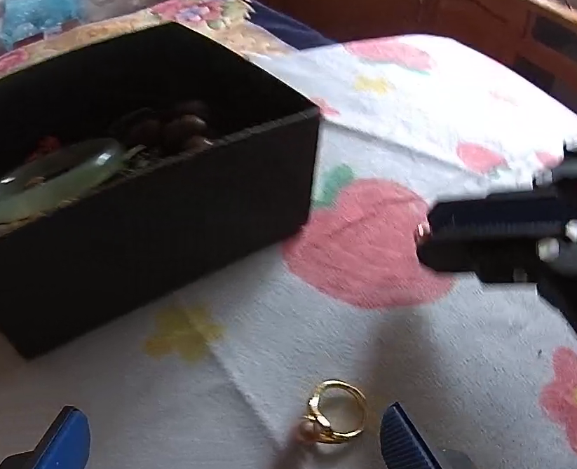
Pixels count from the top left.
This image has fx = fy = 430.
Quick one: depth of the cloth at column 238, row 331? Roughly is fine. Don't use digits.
Fifteen centimetres.
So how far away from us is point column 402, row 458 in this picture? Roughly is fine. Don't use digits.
Nine centimetres.
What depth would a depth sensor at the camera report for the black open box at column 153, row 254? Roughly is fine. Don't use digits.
Fourteen centimetres.
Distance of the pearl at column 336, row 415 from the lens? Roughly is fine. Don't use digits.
Thirteen centimetres.
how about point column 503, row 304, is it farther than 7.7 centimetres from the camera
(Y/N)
Y.
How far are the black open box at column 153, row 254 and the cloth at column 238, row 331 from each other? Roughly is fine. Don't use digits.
Four centimetres.
